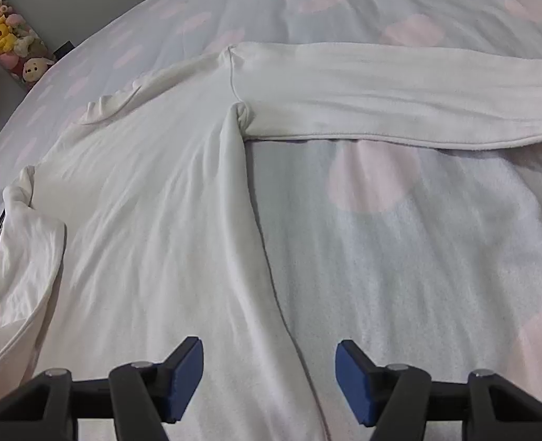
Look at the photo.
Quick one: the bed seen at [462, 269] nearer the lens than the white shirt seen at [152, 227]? yes
